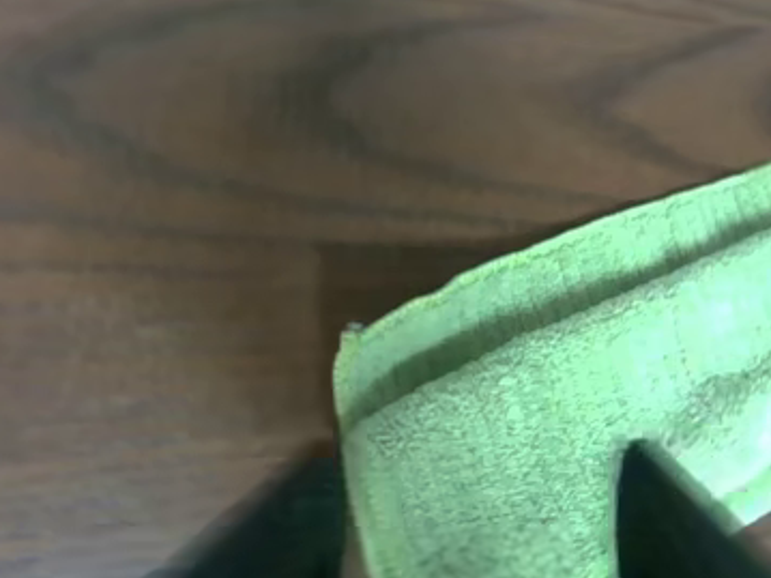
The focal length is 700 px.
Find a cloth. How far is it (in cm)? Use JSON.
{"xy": [763, 314], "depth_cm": 28.0}
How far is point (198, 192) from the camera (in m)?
0.227
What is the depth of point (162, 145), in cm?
22.6
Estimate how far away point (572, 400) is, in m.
0.241
